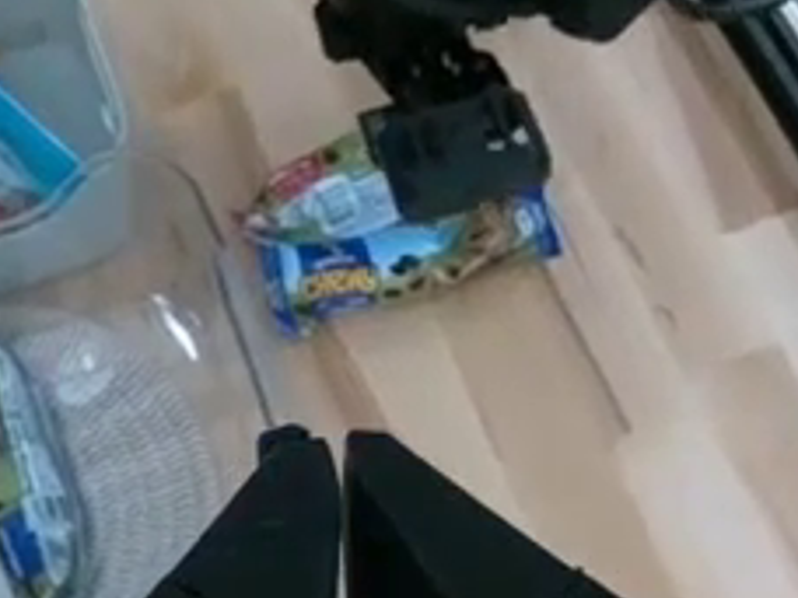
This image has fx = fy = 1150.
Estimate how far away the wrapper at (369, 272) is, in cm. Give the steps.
Actual size ~ 13.1 cm
Endpoints: (267, 293), (559, 235)
Apparent size = sqrt((559 - 267)**2 + (293 - 235)**2) = 298 px
Distance from the camera = focal length * actual size / apparent size = 1150 * 13.1 / 298 = 50.6 cm
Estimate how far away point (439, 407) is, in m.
0.482
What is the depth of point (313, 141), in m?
0.538
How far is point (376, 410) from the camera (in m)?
0.484
